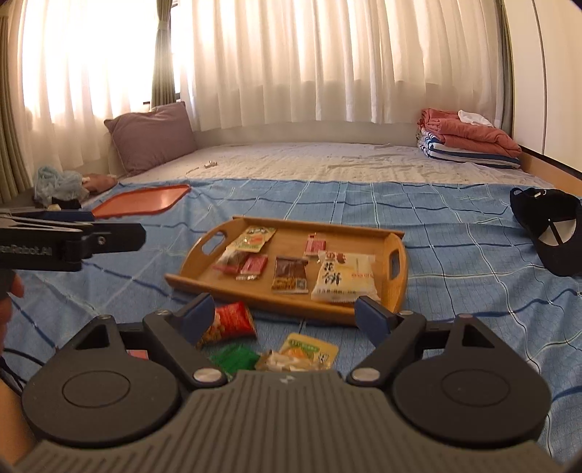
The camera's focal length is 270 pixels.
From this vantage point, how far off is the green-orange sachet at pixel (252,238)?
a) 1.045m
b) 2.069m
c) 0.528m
c
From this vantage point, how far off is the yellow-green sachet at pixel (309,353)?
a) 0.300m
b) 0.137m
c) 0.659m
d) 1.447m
a
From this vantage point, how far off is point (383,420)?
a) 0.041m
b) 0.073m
a
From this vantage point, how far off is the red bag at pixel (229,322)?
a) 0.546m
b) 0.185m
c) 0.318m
c
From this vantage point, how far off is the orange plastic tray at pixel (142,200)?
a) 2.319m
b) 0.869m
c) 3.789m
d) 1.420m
b
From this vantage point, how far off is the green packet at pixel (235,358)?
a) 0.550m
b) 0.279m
b
